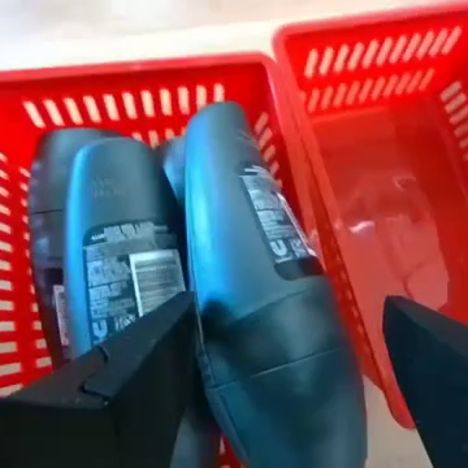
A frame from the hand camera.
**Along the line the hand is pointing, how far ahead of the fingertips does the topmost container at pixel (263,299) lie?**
0.7cm along the approach axis.

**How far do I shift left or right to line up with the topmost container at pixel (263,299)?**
Maybe 0.7cm left.

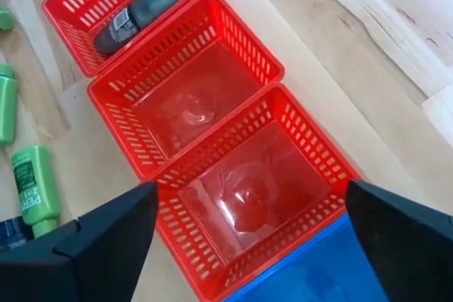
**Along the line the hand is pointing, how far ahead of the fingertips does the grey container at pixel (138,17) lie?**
24.6cm along the approach axis.

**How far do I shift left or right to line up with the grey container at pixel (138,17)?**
Maybe 11.0cm left.

